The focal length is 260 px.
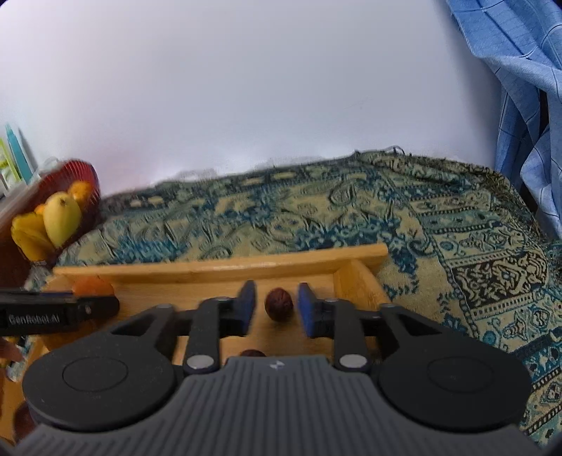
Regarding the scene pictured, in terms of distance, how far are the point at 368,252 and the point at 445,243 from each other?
0.308 feet

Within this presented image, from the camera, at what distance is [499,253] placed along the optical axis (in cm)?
18.4

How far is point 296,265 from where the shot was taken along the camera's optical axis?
0.641 feet

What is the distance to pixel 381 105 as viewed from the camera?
0.40m

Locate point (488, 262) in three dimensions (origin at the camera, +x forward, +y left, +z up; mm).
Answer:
(180, -191, -35)

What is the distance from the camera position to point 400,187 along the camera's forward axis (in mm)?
300

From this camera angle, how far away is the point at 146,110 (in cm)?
44.0

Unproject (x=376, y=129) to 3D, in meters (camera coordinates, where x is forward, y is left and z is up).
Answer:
(0.432, -0.178, 0.172)

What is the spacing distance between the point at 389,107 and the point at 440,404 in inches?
18.51

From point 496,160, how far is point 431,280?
1.330ft

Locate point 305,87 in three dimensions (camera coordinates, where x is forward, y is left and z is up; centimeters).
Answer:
(40.2, -4.6, 23.2)

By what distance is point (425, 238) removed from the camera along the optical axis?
0.22 meters

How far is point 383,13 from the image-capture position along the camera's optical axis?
0.30 m

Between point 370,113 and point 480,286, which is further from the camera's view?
point 370,113

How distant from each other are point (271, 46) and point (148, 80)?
0.792 feet

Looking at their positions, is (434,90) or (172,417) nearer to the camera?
(172,417)

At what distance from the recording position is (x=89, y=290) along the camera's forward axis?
188 millimetres

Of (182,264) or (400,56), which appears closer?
(182,264)

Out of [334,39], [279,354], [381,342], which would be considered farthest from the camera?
[334,39]

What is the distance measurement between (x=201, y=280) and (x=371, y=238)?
0.16 m

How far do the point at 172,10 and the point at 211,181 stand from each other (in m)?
0.33

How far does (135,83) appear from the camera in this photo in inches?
15.94

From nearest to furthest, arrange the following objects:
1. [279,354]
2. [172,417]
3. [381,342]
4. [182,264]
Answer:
[172,417] < [381,342] < [279,354] < [182,264]
